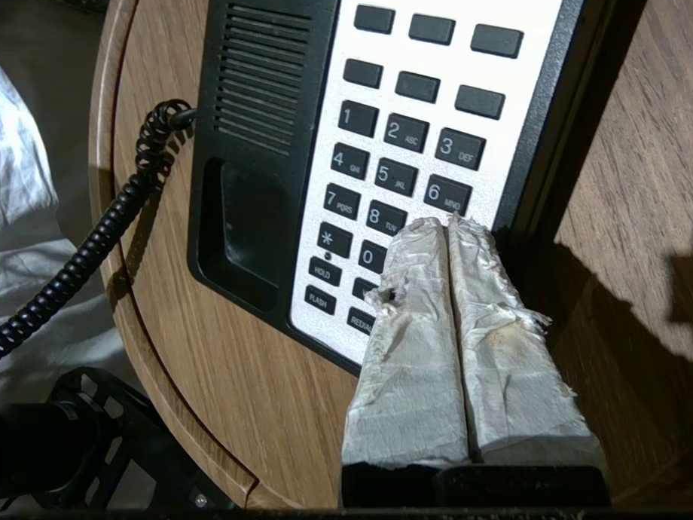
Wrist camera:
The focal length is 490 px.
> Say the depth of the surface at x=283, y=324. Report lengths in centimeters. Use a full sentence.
Along the camera's viewing axis, the surface at x=283, y=324 is 21.3 centimeters out.
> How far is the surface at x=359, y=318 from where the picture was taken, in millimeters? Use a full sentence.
From the viewpoint of this photo, the surface at x=359, y=318 is 185 millimeters away.
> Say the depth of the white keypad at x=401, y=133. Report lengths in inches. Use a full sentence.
The depth of the white keypad at x=401, y=133 is 6.4 inches.
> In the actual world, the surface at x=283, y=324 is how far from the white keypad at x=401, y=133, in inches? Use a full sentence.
The distance of the surface at x=283, y=324 from the white keypad at x=401, y=133 is about 3.9 inches.
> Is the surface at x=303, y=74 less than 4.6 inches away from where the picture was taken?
no
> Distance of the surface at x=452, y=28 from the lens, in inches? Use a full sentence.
The surface at x=452, y=28 has a depth from the camera of 5.7 inches.
